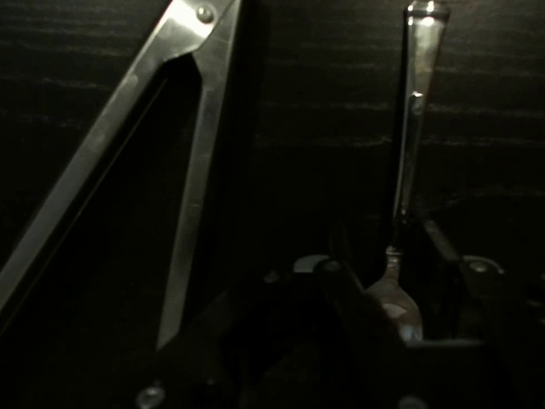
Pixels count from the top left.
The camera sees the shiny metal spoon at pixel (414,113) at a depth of 15 cm.
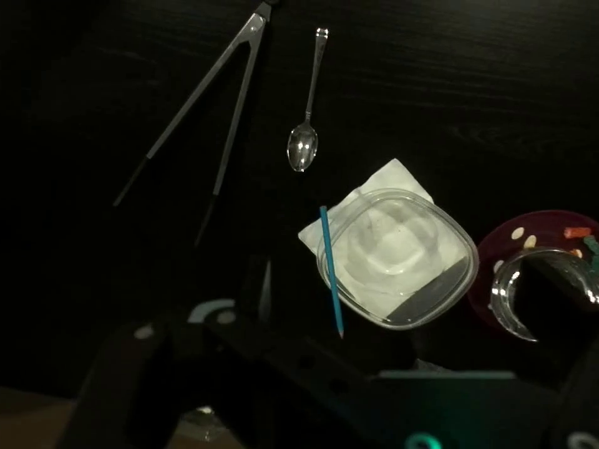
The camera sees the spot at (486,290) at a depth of 60 cm.
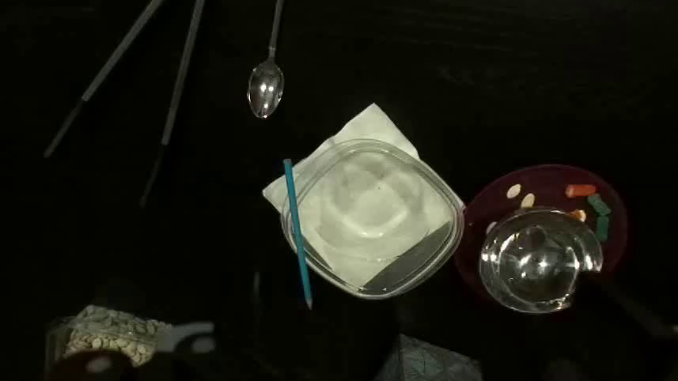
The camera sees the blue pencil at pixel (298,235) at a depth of 57 cm.
